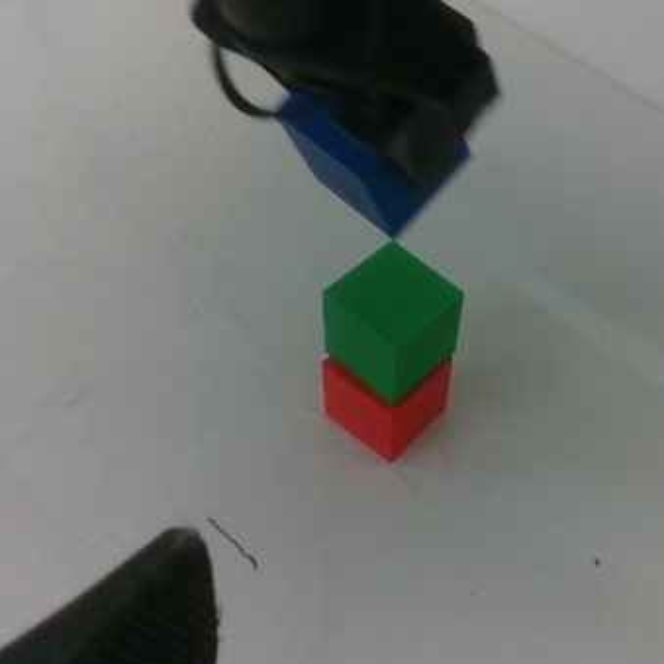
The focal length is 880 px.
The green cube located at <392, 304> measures 68 millimetres across.
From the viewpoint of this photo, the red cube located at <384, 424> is 467 millimetres away.
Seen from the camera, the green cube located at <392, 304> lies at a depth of 425 millimetres.
